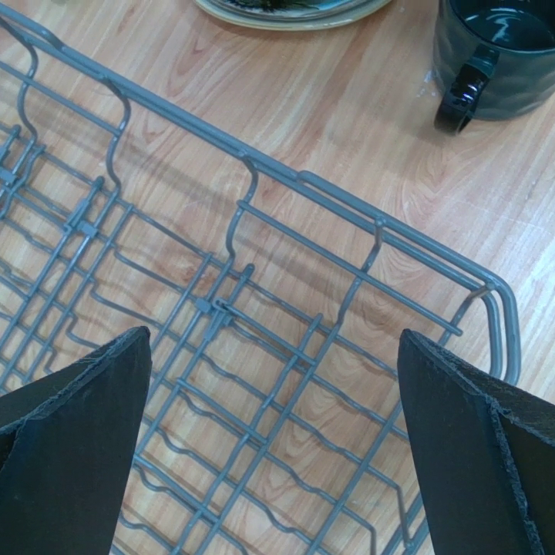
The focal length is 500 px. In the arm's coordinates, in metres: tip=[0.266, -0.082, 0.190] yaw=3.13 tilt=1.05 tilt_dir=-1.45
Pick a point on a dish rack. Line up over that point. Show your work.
Dish rack: at (25, 214)
Spot straight below the gripper: (337, 356)
Gap right in the picture ≈ -0.236 m
Gap up in the picture ≈ 0.105 m
Picture right, in the arm's axes = (cos(yaw), sin(yaw)) = (cos(3.13), sin(3.13)) = (-1.000, 0.012)
Picture up, in the arm's axes = (-sin(yaw), cos(yaw)) = (-0.012, -1.000)
Move = gap right * picture right + gap up * picture up = -0.236 * (-1.000, 0.012) + 0.105 * (-0.012, -1.000) = (0.235, -0.108) m
New position = tip + move = (0.266, -0.082) + (0.235, -0.108) = (0.501, -0.190) m
Length of the move = sqrt(0.235^2 + (-0.108)^2) = 0.259 m
Lined up before moving (within 0.02 m)? 0.259 >= 0.02, so no
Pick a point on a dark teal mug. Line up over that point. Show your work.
Dark teal mug: at (507, 85)
Spot straight below the gripper: (337, 356)
Gap right in the picture ≈ 0.102 m
Gap up in the picture ≈ 0.149 m
Picture right, in the arm's axes = (cos(yaw), sin(yaw)) = (cos(3.13), sin(3.13)) = (-1.000, 0.012)
Picture up, in the arm's axes = (-sin(yaw), cos(yaw)) = (-0.012, -1.000)
Move = gap right * picture right + gap up * picture up = 0.102 * (-1.000, 0.012) + 0.149 * (-0.012, -1.000) = (-0.104, -0.148) m
New position = tip + move = (0.266, -0.082) + (-0.104, -0.148) = (0.162, -0.230) m
Length of the move = sqrt((-0.104)^2 + (-0.148)^2) = 0.181 m
Lined up before moving (within 0.02 m)? 0.181 >= 0.02, so no
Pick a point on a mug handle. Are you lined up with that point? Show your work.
Mug handle: at (459, 99)
Spot straight below the gripper: (337, 356)
Gap right in the picture ≈ 0.073 m
Gap up in the picture ≈ 0.135 m
Picture right, in the arm's axes = (cos(yaw), sin(yaw)) = (cos(3.13), sin(3.13)) = (-1.000, 0.012)
Picture up, in the arm's axes = (-sin(yaw), cos(yaw)) = (-0.012, -1.000)
Move = gap right * picture right + gap up * picture up = 0.073 * (-1.000, 0.012) + 0.135 * (-0.012, -1.000) = (-0.075, -0.134) m
New position = tip + move = (0.266, -0.082) + (-0.075, -0.134) = (0.191, -0.216) m
Length of the move = sqrt((-0.075)^2 + (-0.134)^2) = 0.154 m
Lined up (within 0.02 m)? 0.154 >= 0.02, so no
